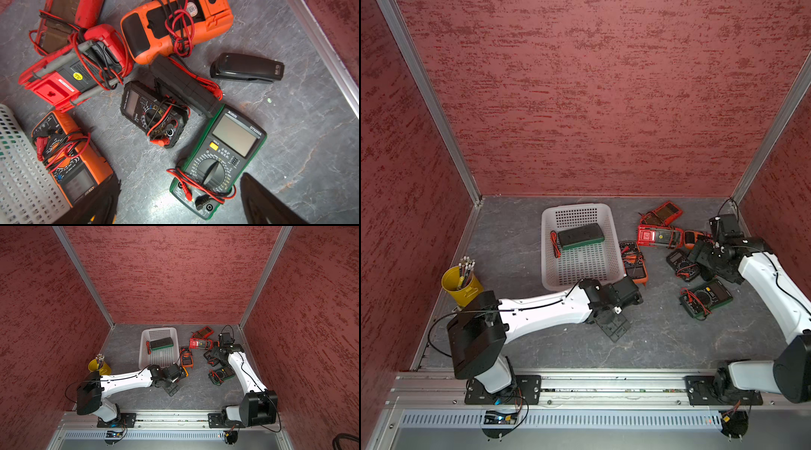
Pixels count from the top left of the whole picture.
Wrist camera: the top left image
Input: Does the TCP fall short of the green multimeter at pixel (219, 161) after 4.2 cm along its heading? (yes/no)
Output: Yes.
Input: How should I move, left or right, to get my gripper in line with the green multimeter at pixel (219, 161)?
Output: Right.
